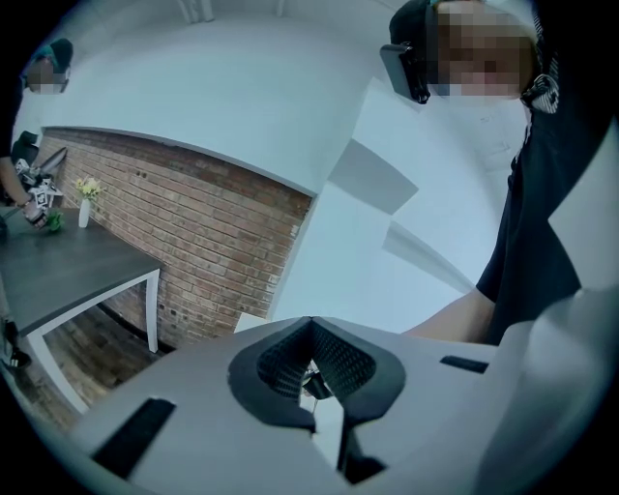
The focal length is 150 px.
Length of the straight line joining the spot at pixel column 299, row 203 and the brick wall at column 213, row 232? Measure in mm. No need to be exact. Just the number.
493

